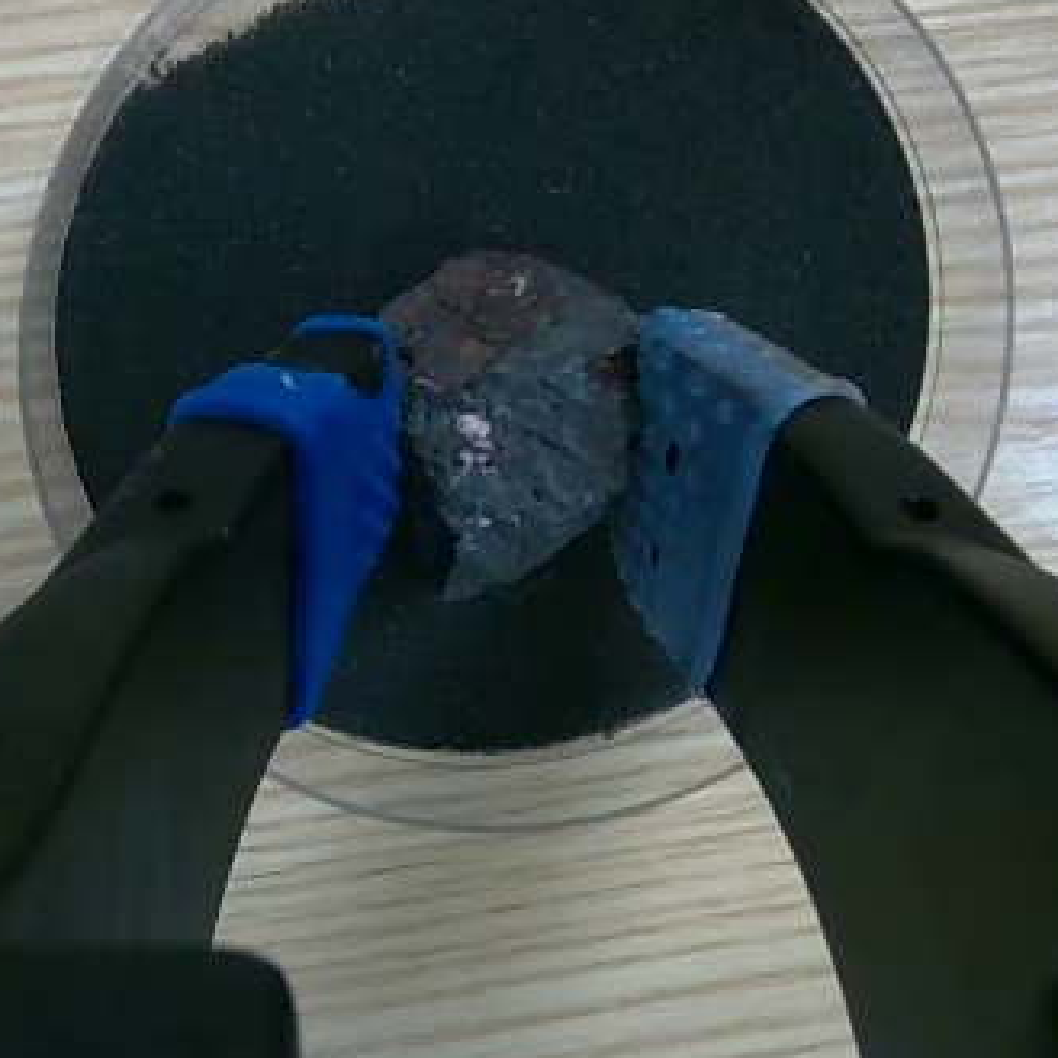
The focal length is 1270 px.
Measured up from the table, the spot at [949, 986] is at 0.046 m.
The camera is 0.124 m above the table.
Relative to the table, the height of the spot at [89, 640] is 0.039 m.
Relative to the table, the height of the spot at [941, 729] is 0.042 m.
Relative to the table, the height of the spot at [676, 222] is 0.000 m.
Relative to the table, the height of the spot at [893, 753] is 0.036 m.
